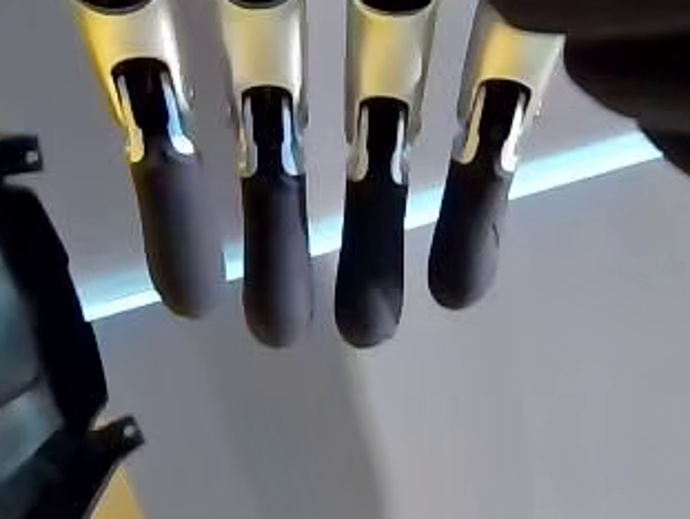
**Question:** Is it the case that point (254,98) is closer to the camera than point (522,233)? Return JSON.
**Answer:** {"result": true}

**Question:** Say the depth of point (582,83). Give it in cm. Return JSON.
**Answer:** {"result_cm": 8.1}

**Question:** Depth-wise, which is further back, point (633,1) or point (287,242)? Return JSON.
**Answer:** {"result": "point (287,242)"}

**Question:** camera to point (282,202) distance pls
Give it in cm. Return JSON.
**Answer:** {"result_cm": 15.6}

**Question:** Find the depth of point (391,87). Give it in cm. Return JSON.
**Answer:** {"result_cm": 14.4}

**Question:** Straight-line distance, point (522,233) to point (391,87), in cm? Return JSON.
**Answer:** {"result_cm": 78.8}

